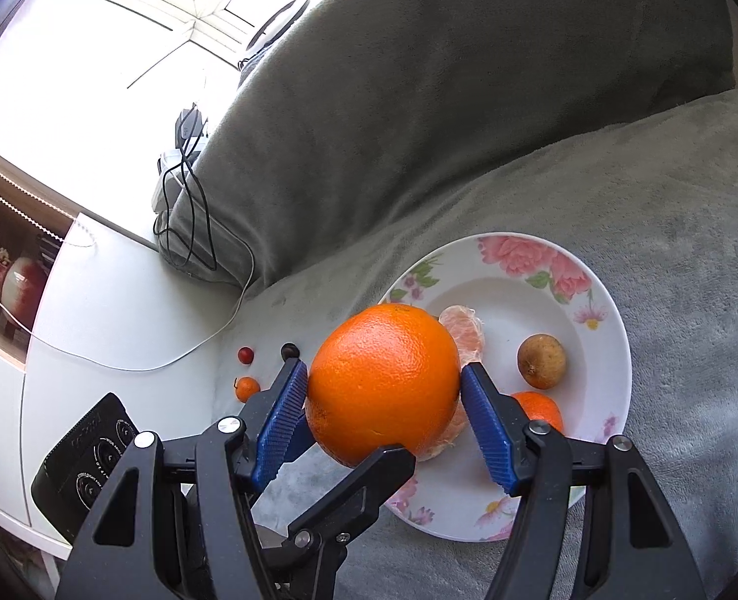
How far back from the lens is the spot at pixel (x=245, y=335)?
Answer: around 476 millimetres
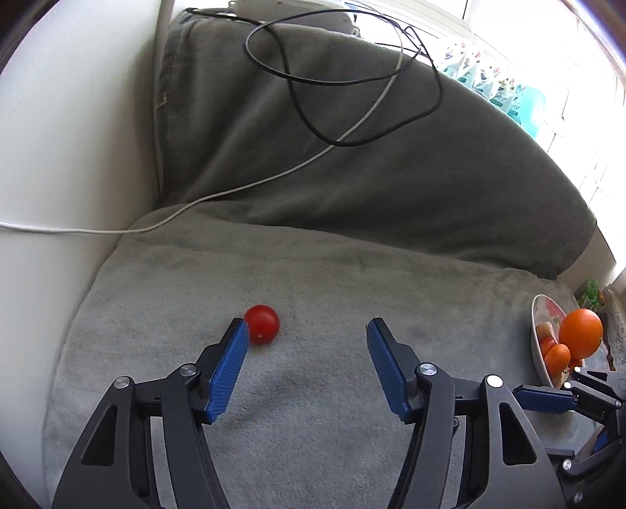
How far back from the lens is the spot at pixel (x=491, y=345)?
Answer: around 182 millimetres
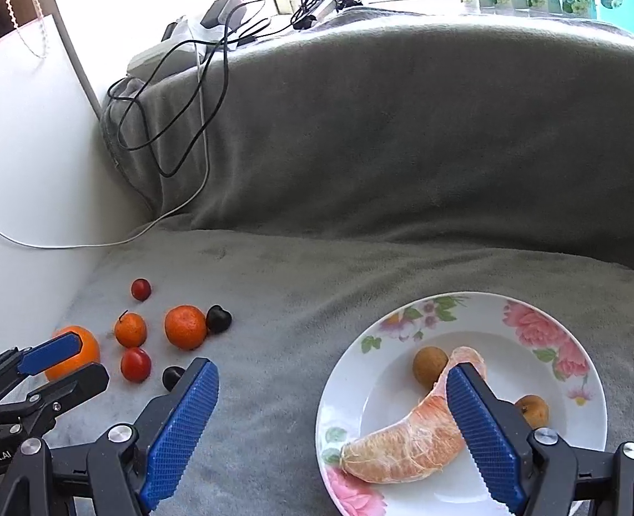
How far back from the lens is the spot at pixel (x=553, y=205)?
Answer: around 251 millimetres
